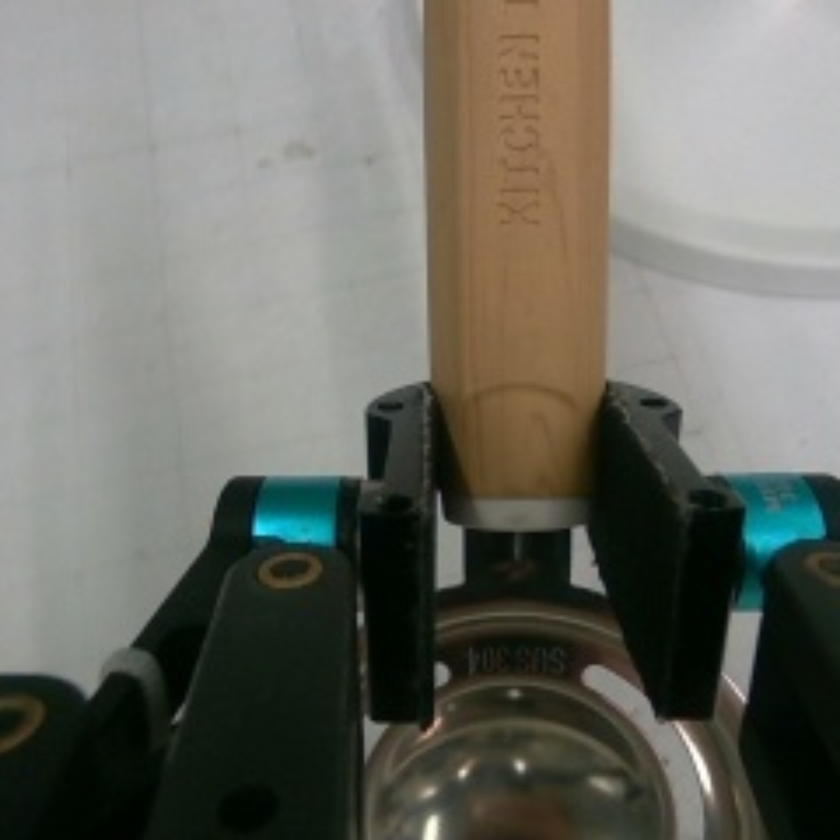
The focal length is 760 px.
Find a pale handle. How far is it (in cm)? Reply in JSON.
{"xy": [516, 50], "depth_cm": 9.3}
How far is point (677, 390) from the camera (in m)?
0.179
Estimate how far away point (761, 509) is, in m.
0.078
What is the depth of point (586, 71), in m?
0.095
